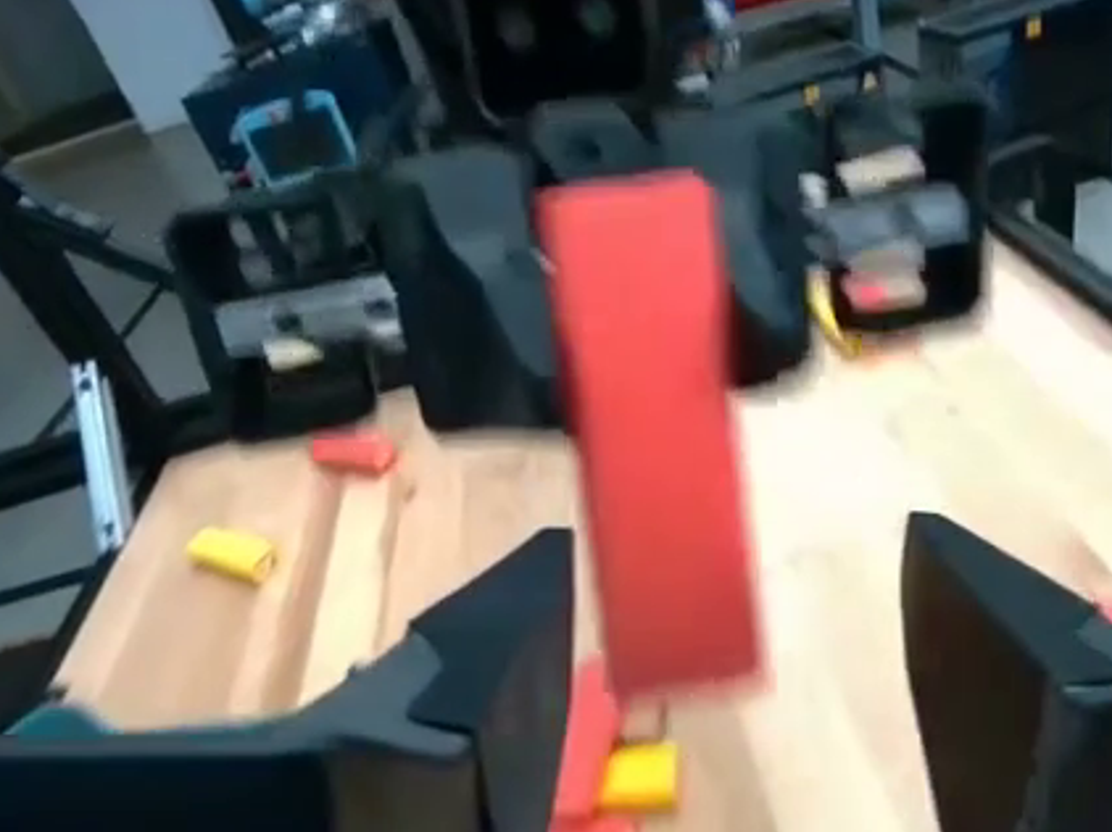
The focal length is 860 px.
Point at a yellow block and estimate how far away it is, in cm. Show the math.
Location: (641, 772)
Opposite edges: (604, 776), (675, 776)
Size in pixels = 675 - 604 = 71 px
Physical size ≈ 3.0 cm
Depth = focal length * physical size / size in pixels = 860 * 3.0 / 71 = 36.3 cm
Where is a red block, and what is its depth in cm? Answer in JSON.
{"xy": [628, 233], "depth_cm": 10.9}
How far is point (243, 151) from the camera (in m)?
2.513
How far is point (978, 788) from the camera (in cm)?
8.3
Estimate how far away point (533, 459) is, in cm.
59.3
